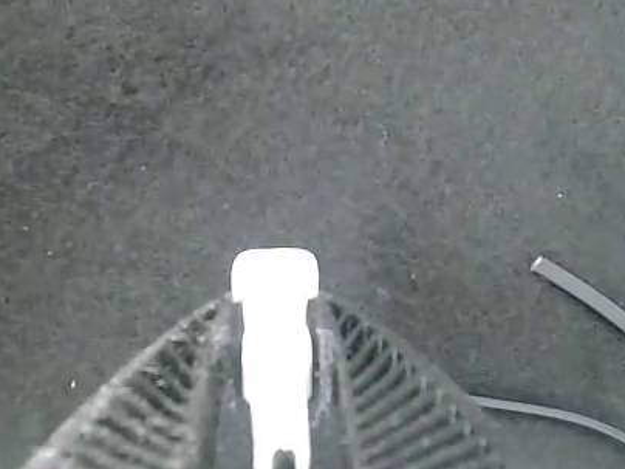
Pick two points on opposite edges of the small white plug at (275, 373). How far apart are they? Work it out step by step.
True span ≈ 3.8 cm
Opposite edges: (275, 248), (275, 451)
Span in pixels = 451 - 248 = 203 px
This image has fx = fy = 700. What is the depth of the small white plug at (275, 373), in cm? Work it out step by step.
Distance from the camera = focal length · true span / span in pixels = 700 · 3.8 / 203 = 13.1 cm
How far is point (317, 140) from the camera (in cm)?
17.9
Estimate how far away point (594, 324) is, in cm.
19.1
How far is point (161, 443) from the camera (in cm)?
9.2
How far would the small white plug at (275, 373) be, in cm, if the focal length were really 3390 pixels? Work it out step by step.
Distance from the camera = focal length · true span / span in pixels = 3390 · 3.8 / 203 = 63.5 cm
